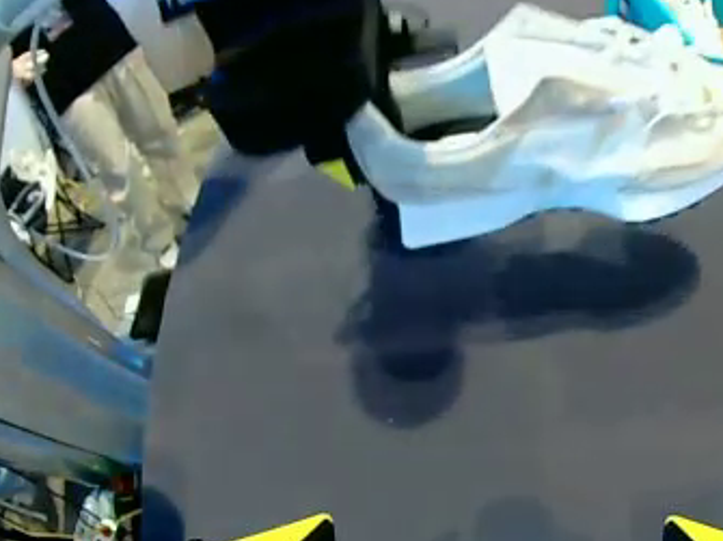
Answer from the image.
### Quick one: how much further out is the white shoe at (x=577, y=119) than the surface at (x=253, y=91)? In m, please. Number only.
0.064

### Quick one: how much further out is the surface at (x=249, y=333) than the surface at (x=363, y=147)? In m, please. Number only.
0.228

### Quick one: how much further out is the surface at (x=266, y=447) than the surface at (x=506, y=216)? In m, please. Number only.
0.128

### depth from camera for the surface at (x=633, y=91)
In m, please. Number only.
0.213

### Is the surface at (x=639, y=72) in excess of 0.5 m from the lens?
No.

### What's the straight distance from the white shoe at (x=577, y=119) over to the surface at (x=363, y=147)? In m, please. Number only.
0.119

